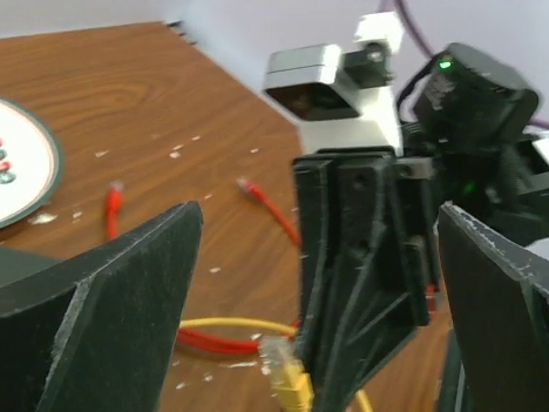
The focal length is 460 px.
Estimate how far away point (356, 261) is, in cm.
22.1
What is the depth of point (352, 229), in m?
0.226
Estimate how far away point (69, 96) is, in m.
0.573
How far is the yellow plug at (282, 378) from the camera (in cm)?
17.9
